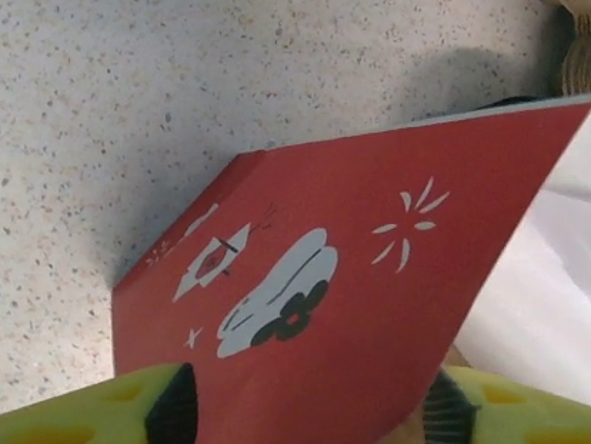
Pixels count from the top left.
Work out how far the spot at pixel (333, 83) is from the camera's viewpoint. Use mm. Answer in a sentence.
The depth of the spot at pixel (333, 83) is 347 mm.

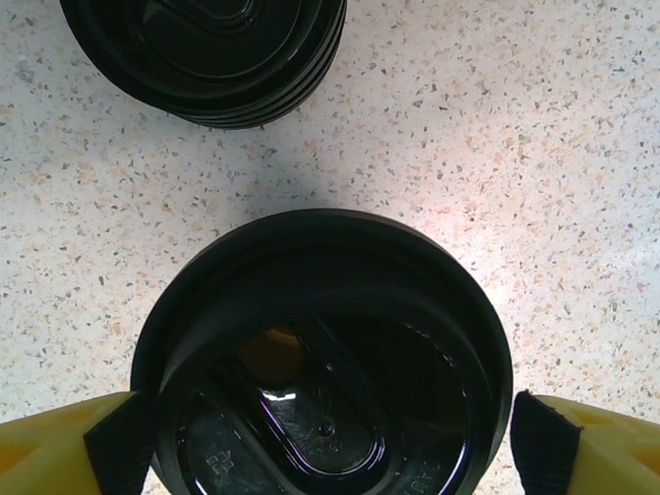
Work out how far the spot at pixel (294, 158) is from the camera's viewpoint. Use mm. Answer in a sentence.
The depth of the spot at pixel (294, 158) is 201 mm.

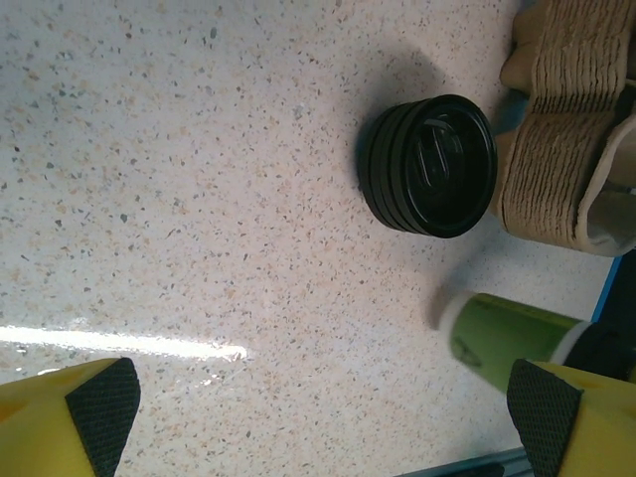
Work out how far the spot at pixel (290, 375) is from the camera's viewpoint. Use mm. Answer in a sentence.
The depth of the spot at pixel (290, 375) is 283 mm.

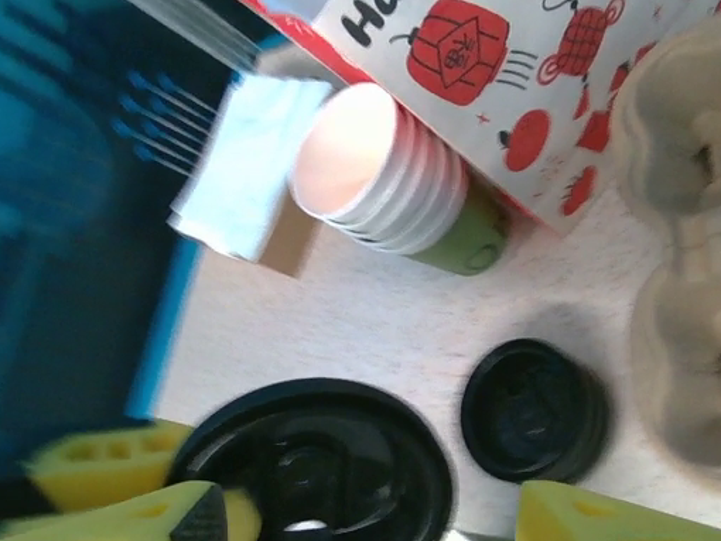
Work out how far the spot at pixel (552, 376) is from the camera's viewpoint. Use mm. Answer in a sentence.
The depth of the spot at pixel (552, 376) is 340 mm.

